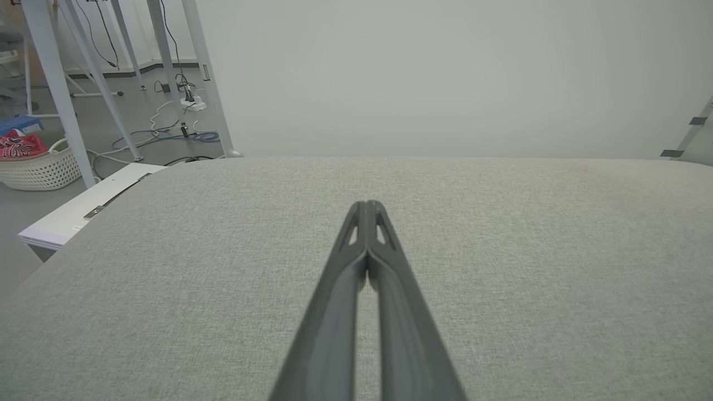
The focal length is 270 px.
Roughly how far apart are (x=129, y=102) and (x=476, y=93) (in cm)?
224.6

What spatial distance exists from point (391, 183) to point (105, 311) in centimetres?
32.3

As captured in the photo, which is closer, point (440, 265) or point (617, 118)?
point (440, 265)

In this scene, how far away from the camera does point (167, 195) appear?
1.196ft

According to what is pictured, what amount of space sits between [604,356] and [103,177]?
150.6 centimetres

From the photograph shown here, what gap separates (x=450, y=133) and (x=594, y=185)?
34.1 cm

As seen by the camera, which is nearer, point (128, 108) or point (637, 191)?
point (637, 191)

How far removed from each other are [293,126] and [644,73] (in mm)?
807

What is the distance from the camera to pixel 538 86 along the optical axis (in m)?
0.597

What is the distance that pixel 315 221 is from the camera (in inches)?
12.08

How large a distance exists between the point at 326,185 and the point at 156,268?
0.207 meters

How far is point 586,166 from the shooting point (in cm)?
44.7

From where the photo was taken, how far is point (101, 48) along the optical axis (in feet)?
7.086

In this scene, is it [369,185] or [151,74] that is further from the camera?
[151,74]

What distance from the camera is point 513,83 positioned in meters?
0.596

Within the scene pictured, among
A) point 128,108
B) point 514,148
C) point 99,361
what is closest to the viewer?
point 99,361

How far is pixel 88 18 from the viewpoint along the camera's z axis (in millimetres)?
2017

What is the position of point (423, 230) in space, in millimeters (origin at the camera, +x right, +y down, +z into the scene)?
(73, 44, 293)

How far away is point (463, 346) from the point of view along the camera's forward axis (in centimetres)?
19.9

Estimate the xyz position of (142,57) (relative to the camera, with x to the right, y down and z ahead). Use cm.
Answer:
(-186.7, -116.3, 230.8)

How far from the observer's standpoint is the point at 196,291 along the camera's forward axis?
23.5 centimetres

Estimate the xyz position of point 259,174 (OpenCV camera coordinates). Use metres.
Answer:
(-0.144, -0.024, 0.404)

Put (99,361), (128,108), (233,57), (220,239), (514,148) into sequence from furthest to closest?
1. (128,108)
2. (514,148)
3. (233,57)
4. (220,239)
5. (99,361)
